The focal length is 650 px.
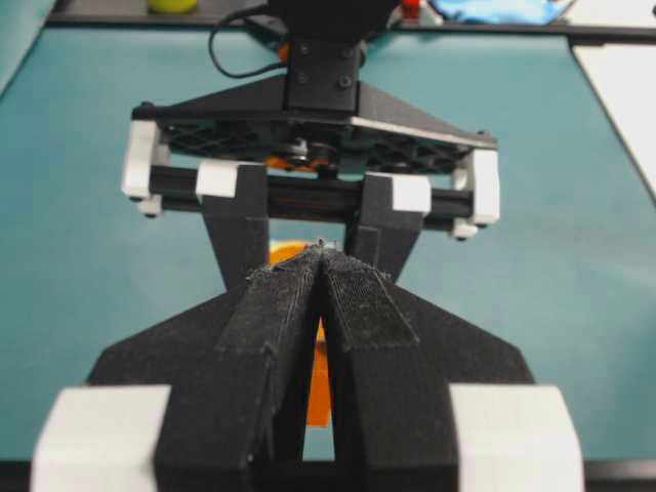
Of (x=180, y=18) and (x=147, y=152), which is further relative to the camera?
(x=180, y=18)

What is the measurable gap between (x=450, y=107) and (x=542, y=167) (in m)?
0.135

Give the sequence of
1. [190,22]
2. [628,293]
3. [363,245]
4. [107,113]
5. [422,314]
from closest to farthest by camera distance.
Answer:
[422,314] → [363,245] → [628,293] → [107,113] → [190,22]

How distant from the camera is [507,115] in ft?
2.321

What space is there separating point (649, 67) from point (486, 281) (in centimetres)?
47.6

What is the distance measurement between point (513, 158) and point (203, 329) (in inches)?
24.14

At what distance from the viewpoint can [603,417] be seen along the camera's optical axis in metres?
0.421

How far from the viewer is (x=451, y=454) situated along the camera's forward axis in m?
0.052

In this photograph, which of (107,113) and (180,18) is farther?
(180,18)

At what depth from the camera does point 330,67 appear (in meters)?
0.231

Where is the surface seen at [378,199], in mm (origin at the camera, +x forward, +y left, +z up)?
(228, -22, 15)

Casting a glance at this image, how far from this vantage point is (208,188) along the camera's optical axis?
0.742 feet

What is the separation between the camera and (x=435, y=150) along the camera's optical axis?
0.237 metres

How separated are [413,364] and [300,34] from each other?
7.55 inches

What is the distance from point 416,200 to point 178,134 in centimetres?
8.9

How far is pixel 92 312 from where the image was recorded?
477 millimetres

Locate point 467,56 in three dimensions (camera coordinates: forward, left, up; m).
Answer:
(0.808, -0.188, 0.230)

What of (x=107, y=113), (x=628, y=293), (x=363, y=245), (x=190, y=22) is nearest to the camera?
(x=363, y=245)

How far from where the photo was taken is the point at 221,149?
24.9cm

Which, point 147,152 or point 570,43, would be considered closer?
point 147,152

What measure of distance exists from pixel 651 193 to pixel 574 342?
22.1cm

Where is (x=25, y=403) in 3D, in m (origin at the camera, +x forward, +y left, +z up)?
(0.415, 0.186, -0.103)

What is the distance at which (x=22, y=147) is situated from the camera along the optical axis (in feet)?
2.071
